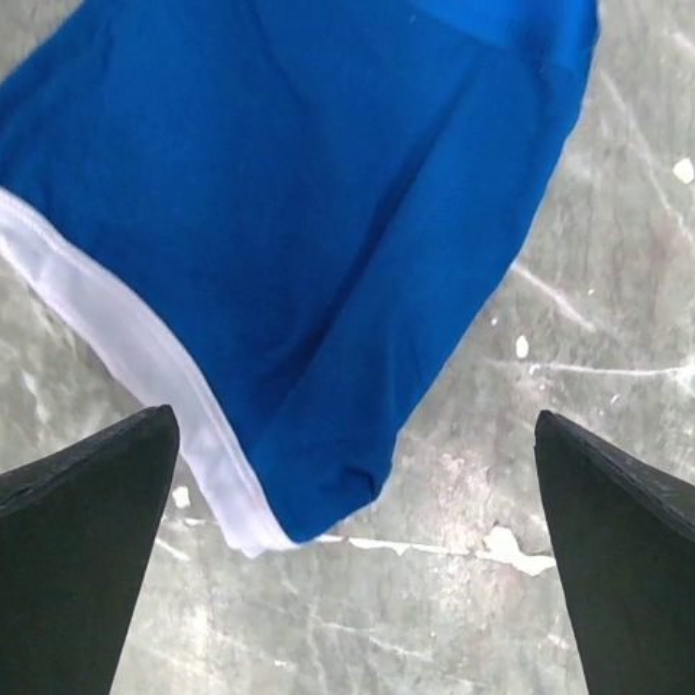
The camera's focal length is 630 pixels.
Q: Robot, is the blue fabric seen at <284, 152> under 28 cm from your finger tips?
A: yes
